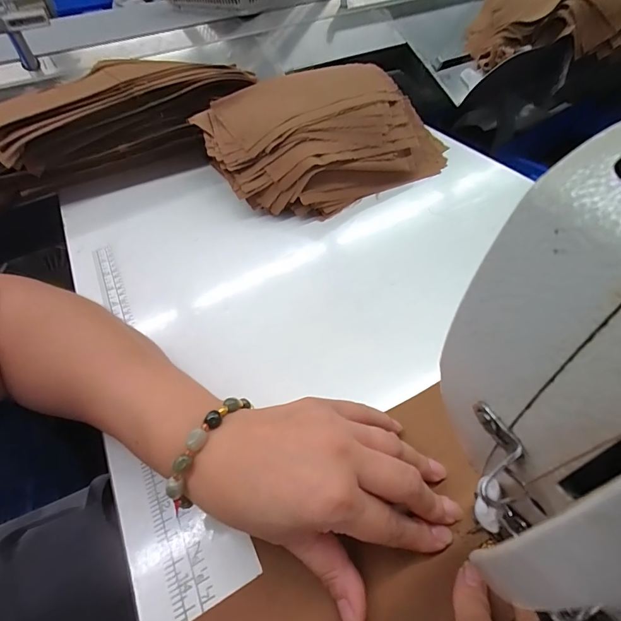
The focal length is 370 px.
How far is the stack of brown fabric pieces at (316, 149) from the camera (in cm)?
46.8
